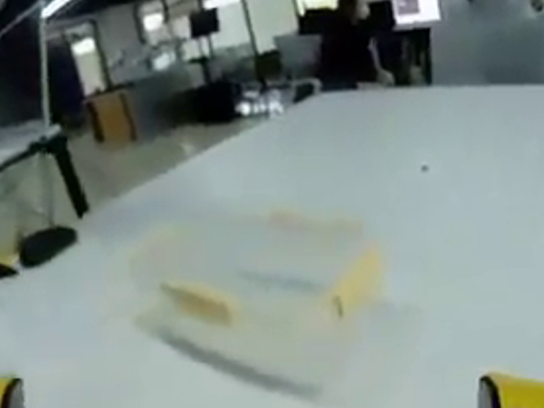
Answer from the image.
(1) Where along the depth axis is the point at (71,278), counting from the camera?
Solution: 47 cm
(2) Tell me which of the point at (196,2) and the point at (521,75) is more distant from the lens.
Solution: the point at (196,2)
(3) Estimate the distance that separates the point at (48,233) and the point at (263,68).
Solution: 507 cm
